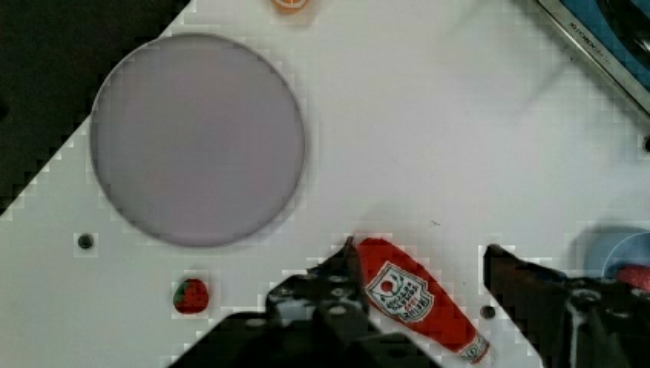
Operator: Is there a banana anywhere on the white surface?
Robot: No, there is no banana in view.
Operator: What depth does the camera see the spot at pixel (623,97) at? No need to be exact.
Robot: about 549 millimetres
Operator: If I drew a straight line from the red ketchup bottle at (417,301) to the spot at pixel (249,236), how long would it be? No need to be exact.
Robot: about 201 millimetres
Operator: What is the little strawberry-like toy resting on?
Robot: It is resting on the white surface.
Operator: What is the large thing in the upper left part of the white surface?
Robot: A round, flat grey disc.
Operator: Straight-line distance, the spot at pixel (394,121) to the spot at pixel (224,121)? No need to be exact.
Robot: about 193 millimetres
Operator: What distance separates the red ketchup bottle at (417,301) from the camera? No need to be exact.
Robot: about 520 millimetres
